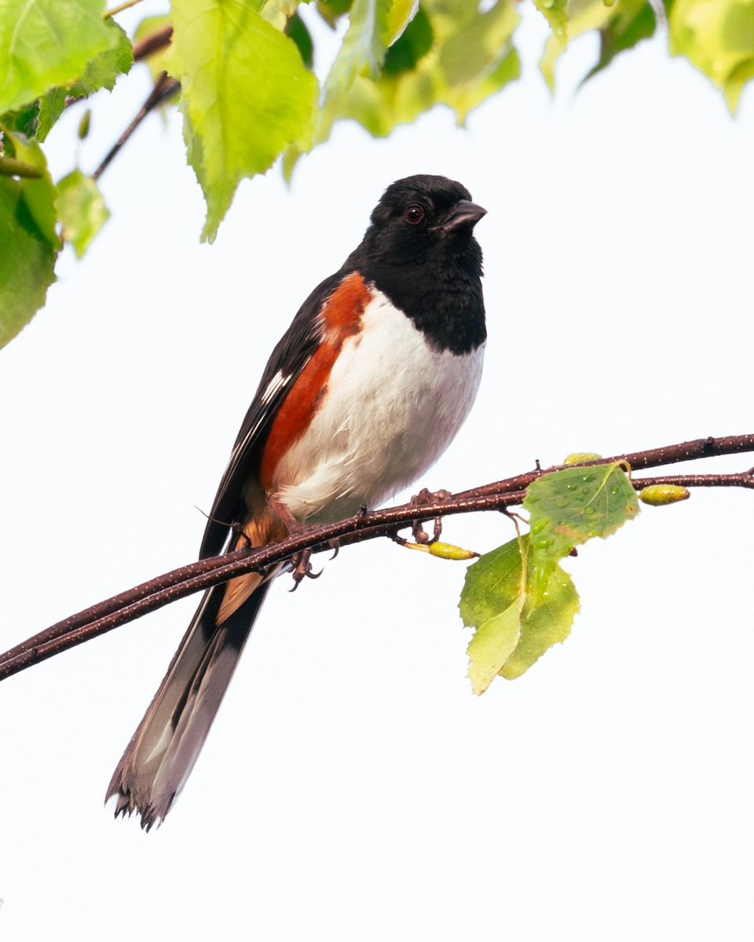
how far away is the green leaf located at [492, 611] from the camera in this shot Approx. 42 cm
